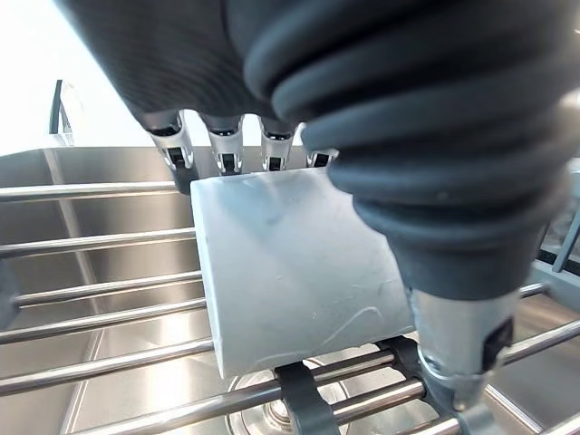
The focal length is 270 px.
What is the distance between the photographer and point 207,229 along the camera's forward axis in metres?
0.09

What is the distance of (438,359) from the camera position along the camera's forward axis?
3.29 inches

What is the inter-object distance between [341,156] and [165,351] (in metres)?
0.13

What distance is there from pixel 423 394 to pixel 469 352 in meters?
0.04

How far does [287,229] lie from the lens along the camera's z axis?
0.320 feet

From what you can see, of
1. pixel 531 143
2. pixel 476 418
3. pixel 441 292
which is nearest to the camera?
pixel 531 143

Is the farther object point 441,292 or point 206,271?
point 206,271

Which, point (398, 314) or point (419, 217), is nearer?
point (419, 217)

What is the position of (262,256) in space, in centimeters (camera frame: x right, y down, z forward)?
(-1.2, 1.1, 9.6)

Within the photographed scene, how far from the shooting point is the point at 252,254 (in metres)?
0.10

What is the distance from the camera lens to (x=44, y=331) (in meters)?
0.15

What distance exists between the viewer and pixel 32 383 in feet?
0.36

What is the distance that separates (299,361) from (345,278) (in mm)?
36

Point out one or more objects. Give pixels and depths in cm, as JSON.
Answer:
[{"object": "cup", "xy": [290, 273], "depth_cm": 9.8}]

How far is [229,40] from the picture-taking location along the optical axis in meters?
0.06

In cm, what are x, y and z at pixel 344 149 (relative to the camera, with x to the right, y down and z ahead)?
(1.1, -1.6, 6.1)

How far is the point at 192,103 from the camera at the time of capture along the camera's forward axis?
0.08 metres
